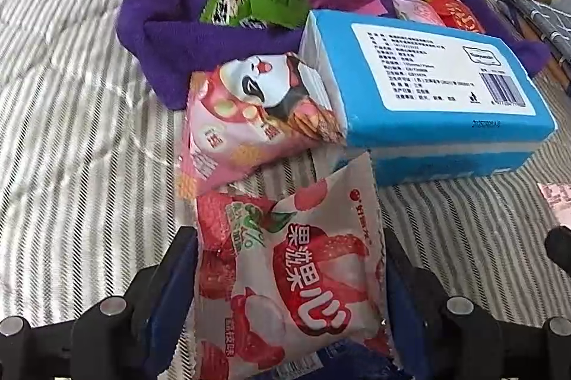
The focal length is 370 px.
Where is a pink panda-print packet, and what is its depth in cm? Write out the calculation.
Location: (249, 117)
Edge pixels: (225, 64), (262, 165)
Size in the image = √((262 − 225)² + (165 − 64)²) = 108 px
Physical size ≈ 5.1 cm
Depth = focal length × physical size / size in the image = 370 × 5.1 / 108 = 17.5 cm
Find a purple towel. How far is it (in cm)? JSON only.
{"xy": [154, 9], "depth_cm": 20.6}
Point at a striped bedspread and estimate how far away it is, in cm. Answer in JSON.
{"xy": [13, 110], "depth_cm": 18.7}
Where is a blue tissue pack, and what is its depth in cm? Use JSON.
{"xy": [434, 92], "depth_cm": 17.4}
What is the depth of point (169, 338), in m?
0.076
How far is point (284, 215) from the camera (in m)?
0.121
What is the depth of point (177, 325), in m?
0.083
